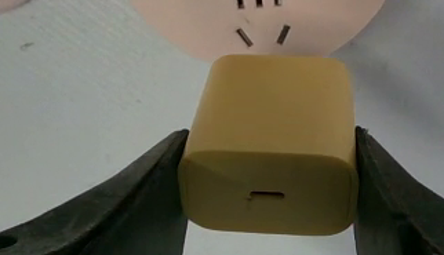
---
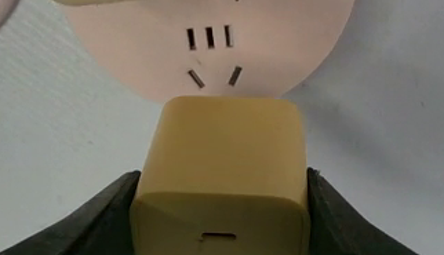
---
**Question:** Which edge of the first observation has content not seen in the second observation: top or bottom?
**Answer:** bottom

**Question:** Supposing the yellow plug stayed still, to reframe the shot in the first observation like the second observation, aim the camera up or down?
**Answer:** up

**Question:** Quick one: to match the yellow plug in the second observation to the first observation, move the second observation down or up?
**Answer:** up

